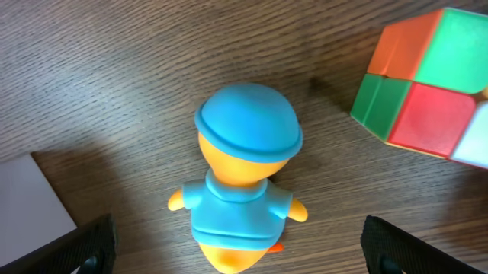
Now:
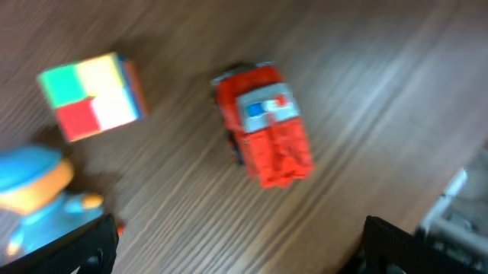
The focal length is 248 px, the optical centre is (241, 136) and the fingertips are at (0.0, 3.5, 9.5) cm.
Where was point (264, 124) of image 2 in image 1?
out of view
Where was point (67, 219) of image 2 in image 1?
[262, 221]
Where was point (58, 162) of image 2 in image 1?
[294, 154]
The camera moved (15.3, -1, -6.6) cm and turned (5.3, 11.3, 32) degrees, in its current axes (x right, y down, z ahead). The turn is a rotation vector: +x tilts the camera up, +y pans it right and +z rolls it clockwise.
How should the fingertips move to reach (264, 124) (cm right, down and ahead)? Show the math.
In image 1: out of view, so can't triangulate
Depth by eye ≈ 18.3 cm
Right of the camera = (x − centre x) × depth / focal length = (264 − 241) × 18.3 / 248 = 1.7 cm
Down from the camera = (y − centre y) × depth / focal length = (124 − 136) × 18.3 / 248 = -0.9 cm
Offset = (right, down, depth) − fingertips = (1.7, -0.9, 18.3) − (0.0, 3.5, 9.5) = (1.7, -4.4, 8.8) cm
Between the fingers? no
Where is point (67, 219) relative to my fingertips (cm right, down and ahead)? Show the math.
In image 1: (262, 221)
Lens distortion: small
Without the rotation = (262, 221) rotated by (-5.3, -11.3, -32) degrees = (264, 233)
Shift in x = 264 − 67 = 197 px
Pixels from centre = 264 − 241 = 23 px
Depth = (focal length × move right − pixels from centre × move ahead) / shift = (248 × 15.3 − 23 × (-6.6)) / 197 = (3794.4 − (-151.8)) / 197 = 3946.2 / 197 = 20.0 cm
Right of the camera ≈ -14.2 cm
Down from the camera ≈ 6.8 cm
Offset = (right, down, depth) − fingertips = (-14.2, 6.8, 20.0) − (0.0, 3.5, 9.5) = (-14.2, 3.3, 10.5) cm
Between the fingers? no
